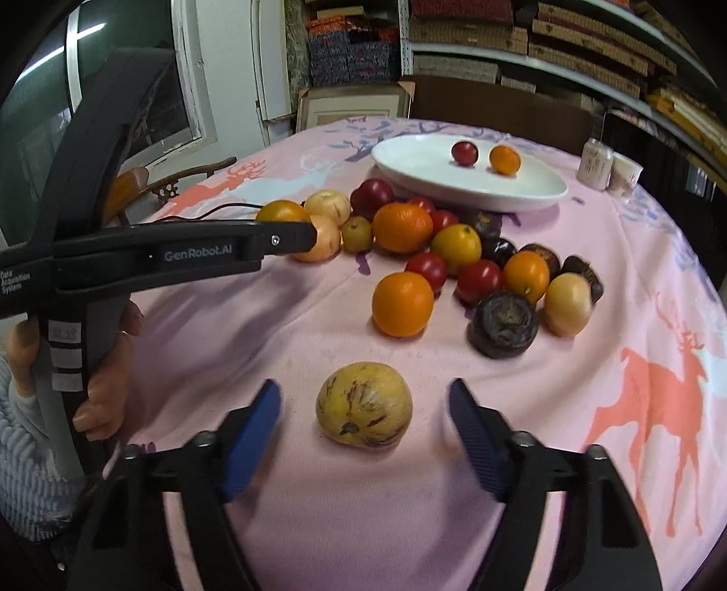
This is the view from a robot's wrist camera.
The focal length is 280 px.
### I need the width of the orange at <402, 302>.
3.4 cm

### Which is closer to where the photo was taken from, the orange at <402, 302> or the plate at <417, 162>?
The orange

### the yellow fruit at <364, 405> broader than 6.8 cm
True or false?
False

